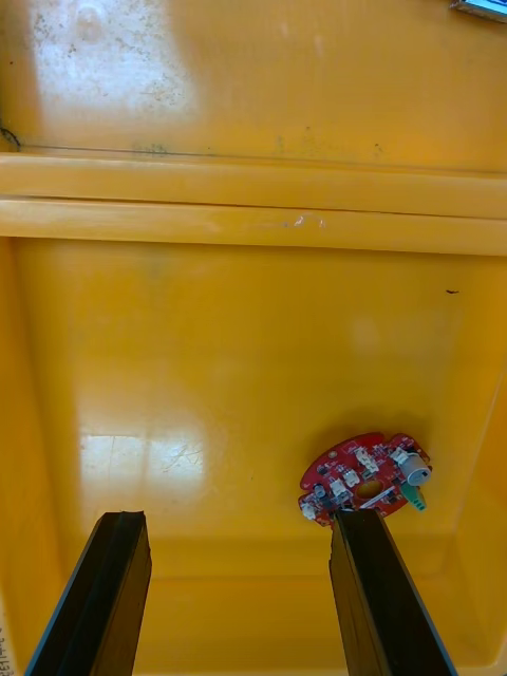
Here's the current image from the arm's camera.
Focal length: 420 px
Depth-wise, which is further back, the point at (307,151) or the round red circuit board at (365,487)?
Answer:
Probably the round red circuit board at (365,487).
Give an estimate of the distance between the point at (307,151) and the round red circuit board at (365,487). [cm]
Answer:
I get 22.5 cm.
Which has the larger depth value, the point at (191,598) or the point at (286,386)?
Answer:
The point at (191,598), it's more distant.
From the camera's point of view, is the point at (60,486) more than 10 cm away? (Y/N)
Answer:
Y
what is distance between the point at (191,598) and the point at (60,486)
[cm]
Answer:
Estimated: 13.2 cm.
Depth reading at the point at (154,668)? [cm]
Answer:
27.8 cm from the camera.
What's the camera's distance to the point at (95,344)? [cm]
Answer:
Approximately 25.1 cm.
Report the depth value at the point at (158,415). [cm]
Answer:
About 27.0 cm from the camera.
